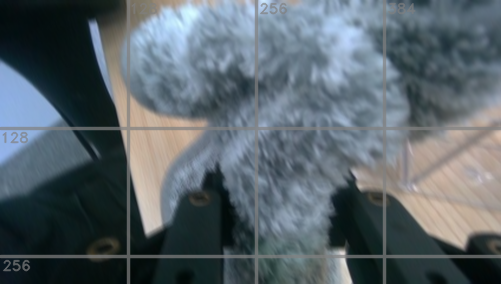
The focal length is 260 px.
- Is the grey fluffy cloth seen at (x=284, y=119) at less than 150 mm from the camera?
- yes
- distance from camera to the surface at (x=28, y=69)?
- Its depth is about 284 mm.
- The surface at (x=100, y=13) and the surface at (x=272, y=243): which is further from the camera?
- I think the surface at (x=100, y=13).
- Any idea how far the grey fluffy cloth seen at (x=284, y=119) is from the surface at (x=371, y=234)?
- Roughly 34 mm.
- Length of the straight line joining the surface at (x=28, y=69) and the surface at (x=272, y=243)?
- ~346 mm
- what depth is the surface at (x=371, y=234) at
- The depth is 60 mm.
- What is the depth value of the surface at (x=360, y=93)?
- Its depth is about 57 mm.
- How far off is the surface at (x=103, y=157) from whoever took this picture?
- 306 mm, roughly.
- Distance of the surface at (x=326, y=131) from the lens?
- Its depth is about 60 mm.
